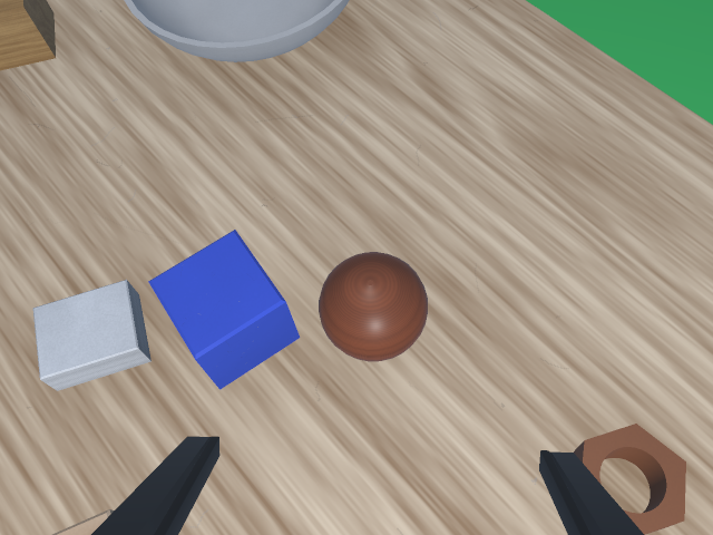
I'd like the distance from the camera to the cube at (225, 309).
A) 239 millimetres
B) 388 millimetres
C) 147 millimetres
A)
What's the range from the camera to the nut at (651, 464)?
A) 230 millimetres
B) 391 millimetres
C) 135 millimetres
A)
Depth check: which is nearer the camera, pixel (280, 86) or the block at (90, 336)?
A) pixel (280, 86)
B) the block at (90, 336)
B)
